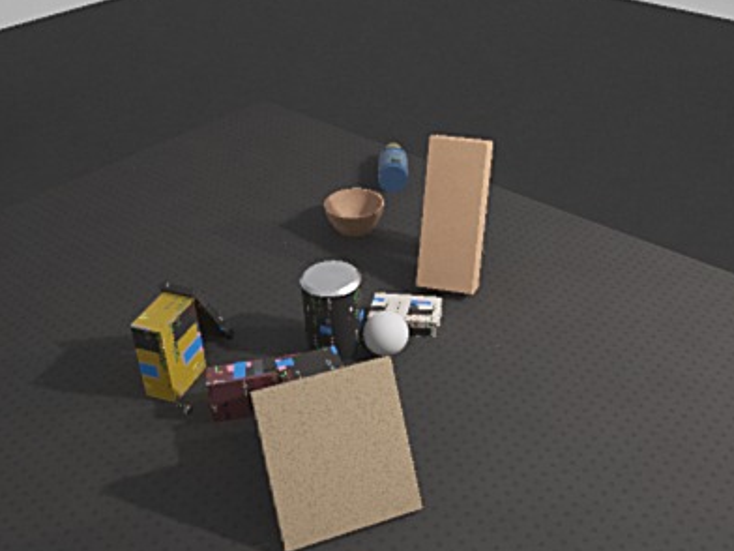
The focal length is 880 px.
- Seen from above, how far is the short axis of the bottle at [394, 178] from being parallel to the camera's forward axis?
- 89°
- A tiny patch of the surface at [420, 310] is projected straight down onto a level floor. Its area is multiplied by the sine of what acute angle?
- 89°
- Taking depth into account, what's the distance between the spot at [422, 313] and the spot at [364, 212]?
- 30.4 cm
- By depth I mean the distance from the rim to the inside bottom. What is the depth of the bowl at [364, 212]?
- 3.7 cm
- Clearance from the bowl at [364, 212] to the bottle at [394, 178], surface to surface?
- 7.1 cm
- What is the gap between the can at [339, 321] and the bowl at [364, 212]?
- 20.8 cm
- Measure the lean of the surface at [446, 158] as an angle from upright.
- 23°
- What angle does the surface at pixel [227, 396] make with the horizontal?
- 90°
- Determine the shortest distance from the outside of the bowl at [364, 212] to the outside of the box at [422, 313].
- 17.1 cm
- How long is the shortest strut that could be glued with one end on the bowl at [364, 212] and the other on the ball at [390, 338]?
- 23.4 cm
